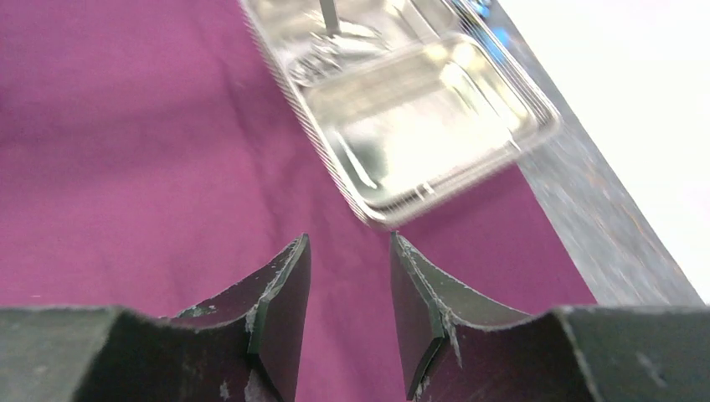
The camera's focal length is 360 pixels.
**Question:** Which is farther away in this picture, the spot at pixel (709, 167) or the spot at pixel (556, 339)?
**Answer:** The spot at pixel (709, 167)

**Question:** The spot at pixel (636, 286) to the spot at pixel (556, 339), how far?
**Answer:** 19.1 in

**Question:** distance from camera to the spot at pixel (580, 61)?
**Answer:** 19.3 in

